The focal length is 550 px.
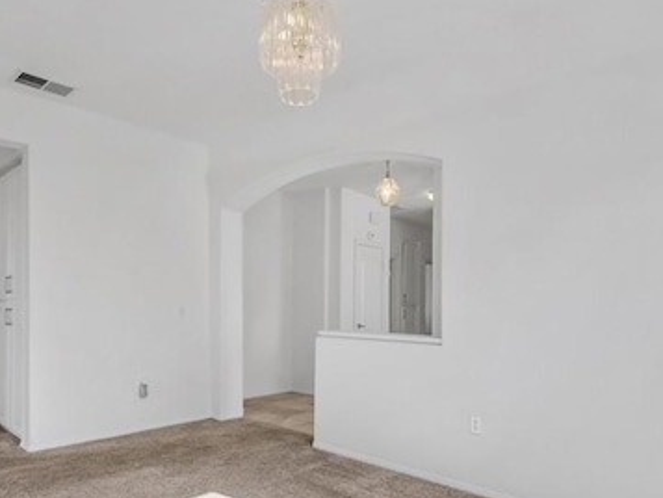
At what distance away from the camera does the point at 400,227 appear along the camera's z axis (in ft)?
31.8

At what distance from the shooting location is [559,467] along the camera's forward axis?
3072 millimetres

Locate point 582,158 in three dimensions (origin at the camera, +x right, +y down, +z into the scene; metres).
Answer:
(1.35, -0.47, 3.15)

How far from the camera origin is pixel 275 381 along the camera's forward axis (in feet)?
23.2

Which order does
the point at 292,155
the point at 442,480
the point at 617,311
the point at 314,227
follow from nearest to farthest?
the point at 617,311 → the point at 442,480 → the point at 292,155 → the point at 314,227

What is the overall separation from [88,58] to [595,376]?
363cm

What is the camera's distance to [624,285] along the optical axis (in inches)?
116

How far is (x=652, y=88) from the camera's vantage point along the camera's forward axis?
2949 mm

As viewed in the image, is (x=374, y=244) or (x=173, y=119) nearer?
(x=173, y=119)

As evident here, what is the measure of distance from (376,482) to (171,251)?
2.89 meters

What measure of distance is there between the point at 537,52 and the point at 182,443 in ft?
12.3

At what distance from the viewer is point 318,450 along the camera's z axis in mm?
4222

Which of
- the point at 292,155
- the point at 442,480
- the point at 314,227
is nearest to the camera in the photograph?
the point at 442,480

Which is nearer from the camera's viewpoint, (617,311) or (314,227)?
(617,311)

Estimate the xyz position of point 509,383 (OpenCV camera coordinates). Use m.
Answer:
(1.06, 0.82, 3.31)

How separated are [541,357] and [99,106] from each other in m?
3.81

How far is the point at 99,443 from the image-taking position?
4268 mm

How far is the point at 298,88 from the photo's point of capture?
2451 millimetres

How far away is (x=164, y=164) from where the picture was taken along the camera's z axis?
5164 millimetres

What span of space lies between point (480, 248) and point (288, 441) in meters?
2.29

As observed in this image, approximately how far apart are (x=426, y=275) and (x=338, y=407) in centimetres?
652

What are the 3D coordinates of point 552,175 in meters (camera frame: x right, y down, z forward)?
(1.24, -0.40, 3.26)
